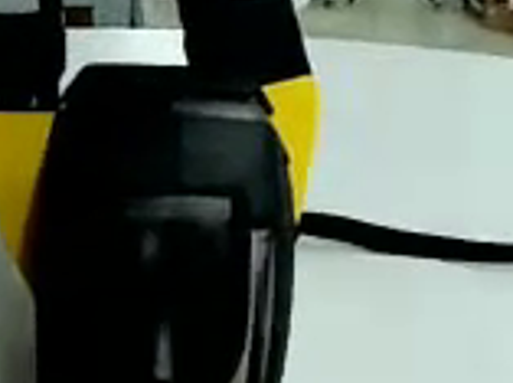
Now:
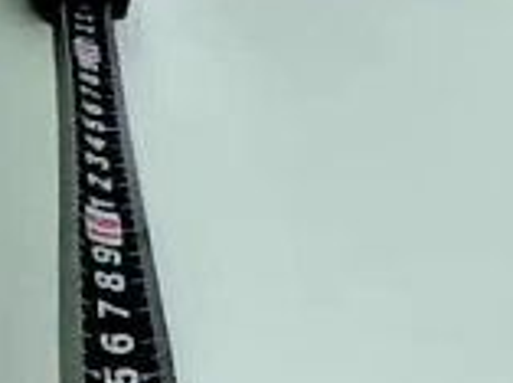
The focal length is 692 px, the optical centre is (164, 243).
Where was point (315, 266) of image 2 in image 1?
out of view
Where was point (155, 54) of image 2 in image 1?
out of view
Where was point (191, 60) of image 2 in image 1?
out of view
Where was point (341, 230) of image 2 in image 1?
out of view
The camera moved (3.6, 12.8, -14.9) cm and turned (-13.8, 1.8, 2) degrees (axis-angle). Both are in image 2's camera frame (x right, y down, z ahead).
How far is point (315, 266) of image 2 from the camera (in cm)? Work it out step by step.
In image 1: out of view, so can't triangulate
Estimated depth ≈ 19.8 cm
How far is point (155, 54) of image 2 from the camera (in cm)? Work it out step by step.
In image 1: out of view, so can't triangulate
Estimated depth ≈ 27.9 cm
